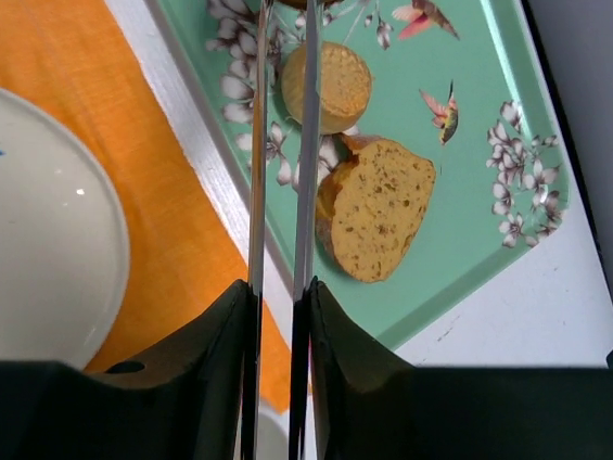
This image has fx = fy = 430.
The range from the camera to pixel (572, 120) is 0.45m.
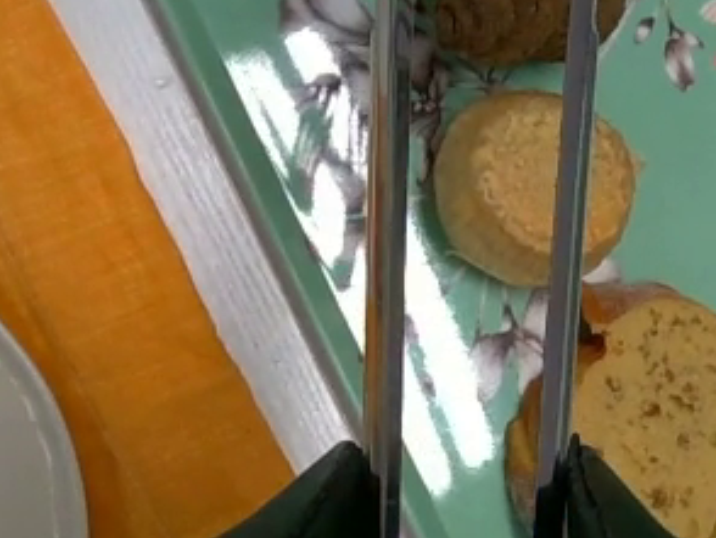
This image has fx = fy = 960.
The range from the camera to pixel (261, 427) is 0.31m.
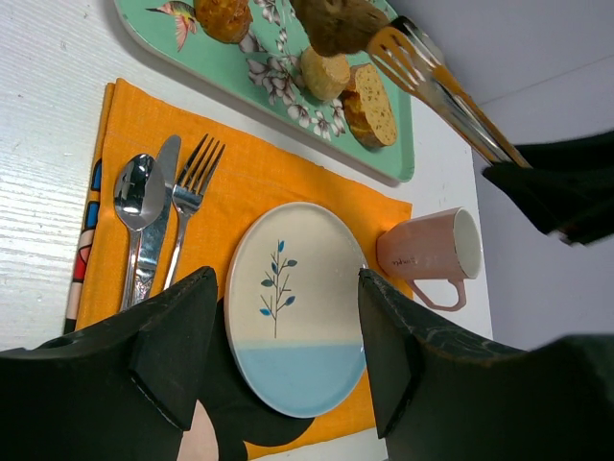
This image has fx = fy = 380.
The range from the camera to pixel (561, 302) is 0.72m.
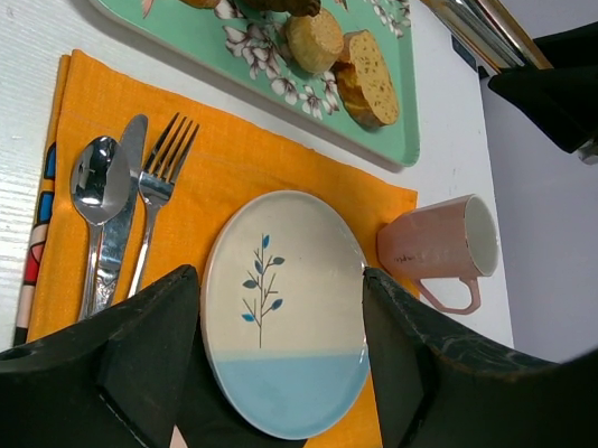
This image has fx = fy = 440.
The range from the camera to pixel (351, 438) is 0.40m.
